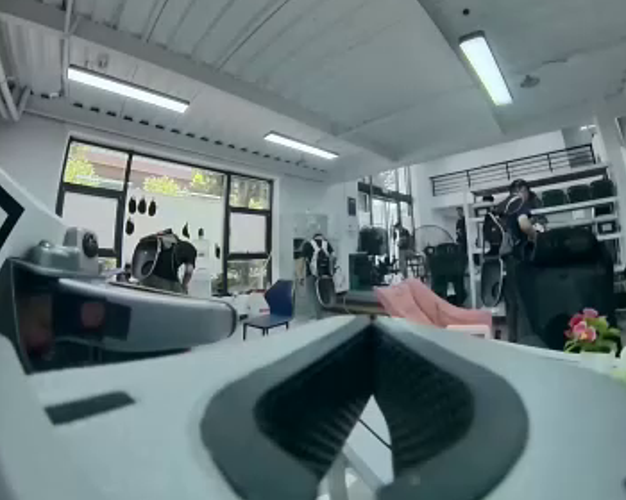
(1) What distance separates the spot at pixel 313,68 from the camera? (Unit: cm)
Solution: 226 cm
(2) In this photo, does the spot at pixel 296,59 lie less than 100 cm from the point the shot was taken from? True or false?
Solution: False
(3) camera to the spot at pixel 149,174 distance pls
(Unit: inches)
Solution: 148 in
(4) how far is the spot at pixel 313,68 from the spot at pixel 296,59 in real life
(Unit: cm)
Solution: 21 cm
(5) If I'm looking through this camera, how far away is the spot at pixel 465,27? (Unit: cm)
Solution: 151 cm
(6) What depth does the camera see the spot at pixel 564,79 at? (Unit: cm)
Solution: 181 cm
